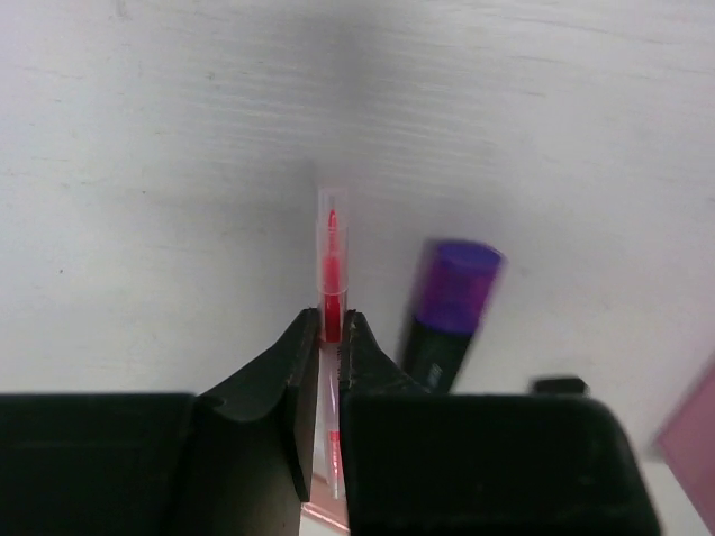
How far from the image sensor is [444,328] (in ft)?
0.559

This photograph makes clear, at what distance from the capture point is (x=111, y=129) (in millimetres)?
142

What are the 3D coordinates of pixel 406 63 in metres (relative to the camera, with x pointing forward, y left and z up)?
(0.133, -0.015, 0.062)

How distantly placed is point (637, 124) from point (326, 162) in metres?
0.102

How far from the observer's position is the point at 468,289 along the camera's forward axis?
16.0cm

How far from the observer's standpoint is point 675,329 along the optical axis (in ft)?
0.635

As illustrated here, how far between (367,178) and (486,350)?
0.322 ft

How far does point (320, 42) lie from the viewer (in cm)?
12.9

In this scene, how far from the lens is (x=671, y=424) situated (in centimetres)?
22.6

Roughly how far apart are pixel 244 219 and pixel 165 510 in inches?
5.33

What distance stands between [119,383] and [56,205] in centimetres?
9.3

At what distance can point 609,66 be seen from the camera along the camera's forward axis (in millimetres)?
134

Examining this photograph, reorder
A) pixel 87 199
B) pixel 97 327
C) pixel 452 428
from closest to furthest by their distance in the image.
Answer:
pixel 452 428 < pixel 87 199 < pixel 97 327

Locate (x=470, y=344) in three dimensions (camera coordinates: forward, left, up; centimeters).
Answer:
(17.8, -4.5, -3.1)

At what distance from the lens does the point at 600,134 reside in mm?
146

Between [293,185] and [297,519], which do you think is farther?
[293,185]

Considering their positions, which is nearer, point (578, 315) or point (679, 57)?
point (679, 57)

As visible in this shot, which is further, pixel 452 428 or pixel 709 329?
pixel 709 329

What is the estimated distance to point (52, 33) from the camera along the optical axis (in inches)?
4.95

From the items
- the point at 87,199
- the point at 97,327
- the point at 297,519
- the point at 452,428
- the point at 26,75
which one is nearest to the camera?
the point at 452,428

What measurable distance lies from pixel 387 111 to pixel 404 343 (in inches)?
3.91

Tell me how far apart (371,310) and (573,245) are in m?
0.083

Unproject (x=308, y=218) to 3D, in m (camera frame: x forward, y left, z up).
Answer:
(0.161, 0.018, 0.018)
